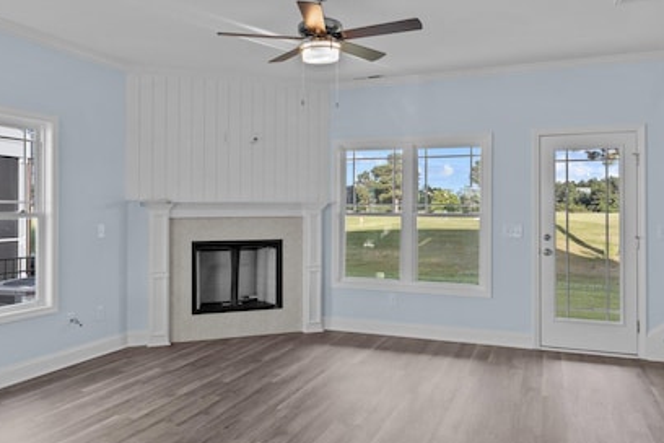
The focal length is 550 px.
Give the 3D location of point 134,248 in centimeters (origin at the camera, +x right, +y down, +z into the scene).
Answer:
(-202, 27, 553)

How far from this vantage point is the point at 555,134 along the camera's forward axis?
5494mm

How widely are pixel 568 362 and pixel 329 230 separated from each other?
2.75m

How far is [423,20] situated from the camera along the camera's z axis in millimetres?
4234

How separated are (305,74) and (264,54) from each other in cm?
83

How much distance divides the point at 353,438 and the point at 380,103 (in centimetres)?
386

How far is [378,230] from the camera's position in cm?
631

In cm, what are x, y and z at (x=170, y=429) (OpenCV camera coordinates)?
(-102, 130, 345)

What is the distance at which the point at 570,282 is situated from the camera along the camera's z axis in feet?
18.1

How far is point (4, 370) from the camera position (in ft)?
13.8

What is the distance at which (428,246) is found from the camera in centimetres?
610

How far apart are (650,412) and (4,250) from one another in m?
4.99

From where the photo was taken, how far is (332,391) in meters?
4.25

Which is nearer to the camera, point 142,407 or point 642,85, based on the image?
point 142,407

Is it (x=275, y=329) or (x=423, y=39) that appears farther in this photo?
(x=275, y=329)

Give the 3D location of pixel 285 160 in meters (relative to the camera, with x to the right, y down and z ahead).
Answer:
(-0.52, -0.68, 6.11)

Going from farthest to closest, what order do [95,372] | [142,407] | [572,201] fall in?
1. [572,201]
2. [95,372]
3. [142,407]

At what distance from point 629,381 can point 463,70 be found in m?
3.23

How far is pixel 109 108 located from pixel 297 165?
2.05m

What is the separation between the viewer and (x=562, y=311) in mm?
5550

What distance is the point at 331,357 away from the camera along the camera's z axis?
5.21 meters

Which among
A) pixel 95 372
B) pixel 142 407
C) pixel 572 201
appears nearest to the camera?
pixel 142 407

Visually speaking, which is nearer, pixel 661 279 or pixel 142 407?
pixel 142 407
